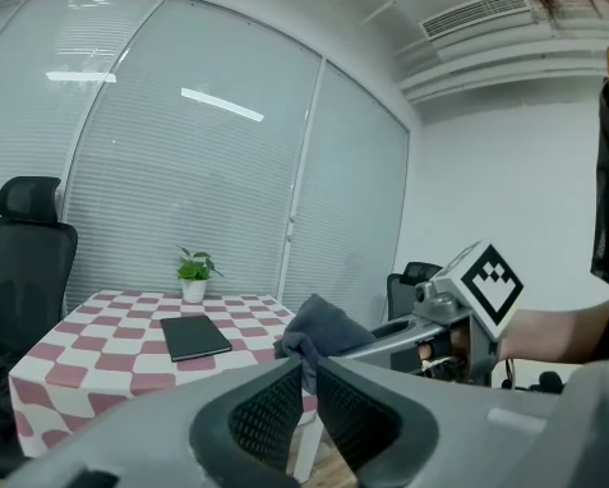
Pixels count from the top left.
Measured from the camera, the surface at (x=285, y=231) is 105 cm away.
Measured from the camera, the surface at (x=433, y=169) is 152 cm away.
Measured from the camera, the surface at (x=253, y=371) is 8 cm away.
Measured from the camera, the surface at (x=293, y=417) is 8 cm away.
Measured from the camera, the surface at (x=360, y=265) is 138 cm away.
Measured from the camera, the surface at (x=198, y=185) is 81 cm away.
